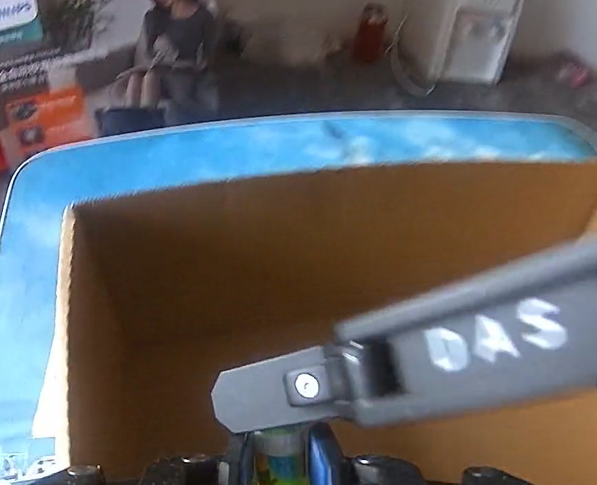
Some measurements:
If I'm looking through this camera, how far away is the open brown cardboard box at (150, 285)?
26.2 cm
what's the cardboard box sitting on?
the cardboard box is on a surface with a blue sky-like print.
Can you see whether the point at (68, 402) or the blue-printed bench at (27, 285) is farther from the camera?
The blue-printed bench at (27, 285)
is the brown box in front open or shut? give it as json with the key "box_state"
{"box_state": "open"}
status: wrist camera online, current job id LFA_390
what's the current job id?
the current job id is LFA_390.
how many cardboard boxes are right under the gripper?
just one
For this image, determine the depth of the orange-and-grey printed carton at (81, 1).
76.5 cm
